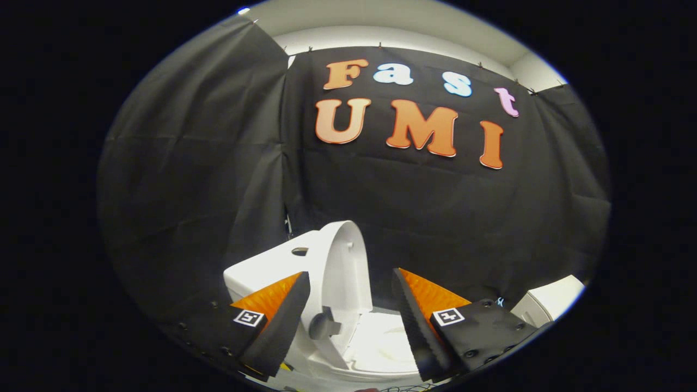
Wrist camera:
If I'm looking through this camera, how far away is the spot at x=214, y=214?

Depth: 714 millimeters.

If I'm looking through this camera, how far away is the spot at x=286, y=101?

Depth: 1051 millimeters.

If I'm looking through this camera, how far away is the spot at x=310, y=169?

Depth: 1116 millimeters.

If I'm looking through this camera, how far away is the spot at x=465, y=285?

Depth: 909 millimeters.

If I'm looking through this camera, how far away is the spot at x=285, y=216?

Depth: 1098 millimeters.

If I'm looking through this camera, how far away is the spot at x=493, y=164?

Depth: 817 millimeters.

